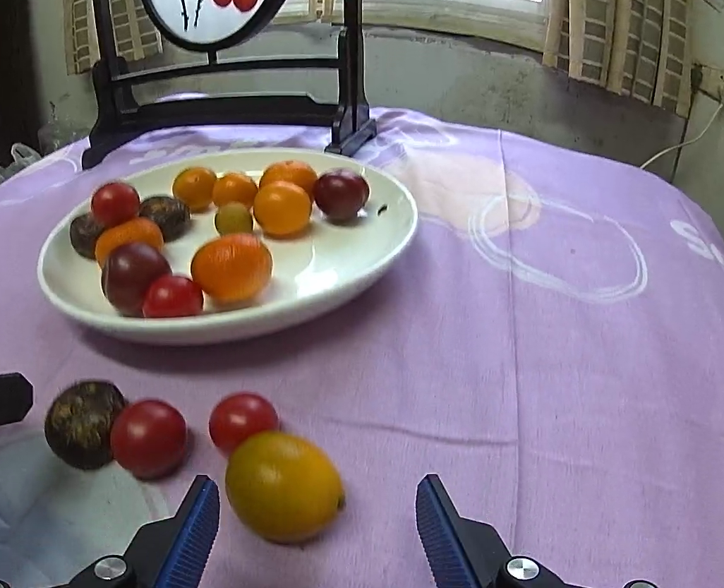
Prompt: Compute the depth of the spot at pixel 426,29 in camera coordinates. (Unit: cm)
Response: 89.5 cm

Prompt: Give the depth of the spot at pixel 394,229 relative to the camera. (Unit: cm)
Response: 28.4 cm

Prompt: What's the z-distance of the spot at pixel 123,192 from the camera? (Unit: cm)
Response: 23.2 cm

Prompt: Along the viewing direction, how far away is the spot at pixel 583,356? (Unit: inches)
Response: 8.6 in

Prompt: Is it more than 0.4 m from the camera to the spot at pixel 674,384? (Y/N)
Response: N

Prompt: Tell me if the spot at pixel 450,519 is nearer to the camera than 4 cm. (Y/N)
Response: N

